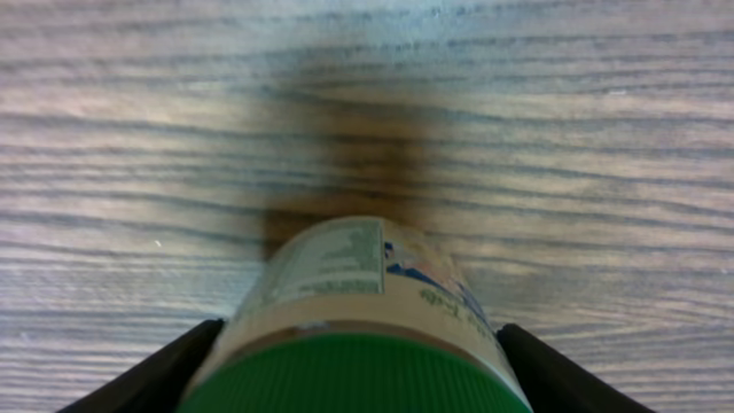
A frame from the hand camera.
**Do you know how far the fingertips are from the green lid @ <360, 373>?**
The gap is 0.035 m.

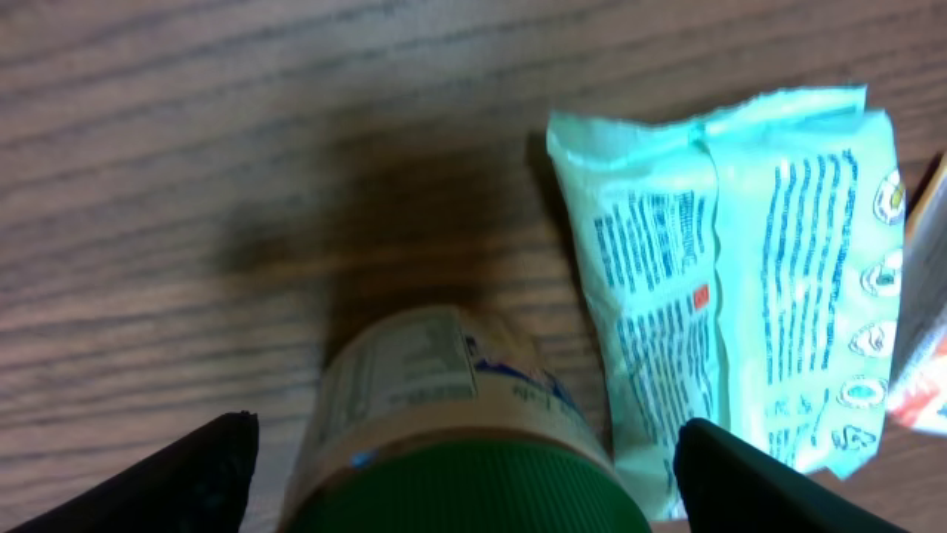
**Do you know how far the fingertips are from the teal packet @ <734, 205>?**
The gap is 0.076 m.

